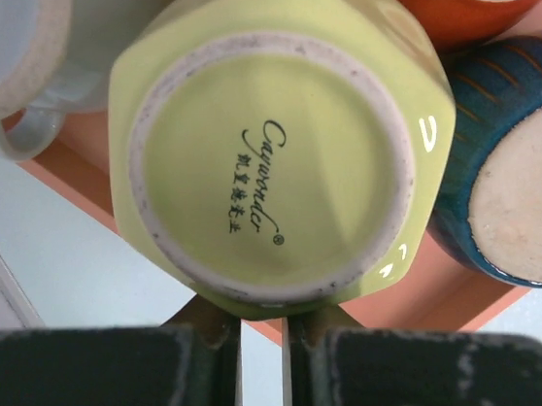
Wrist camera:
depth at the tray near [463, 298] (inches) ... 7.4
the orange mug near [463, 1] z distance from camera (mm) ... 104
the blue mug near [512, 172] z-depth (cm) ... 11.0
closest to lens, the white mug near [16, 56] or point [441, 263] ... white mug near [16, 56]
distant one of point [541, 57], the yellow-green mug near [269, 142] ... point [541, 57]
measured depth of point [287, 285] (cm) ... 8.0
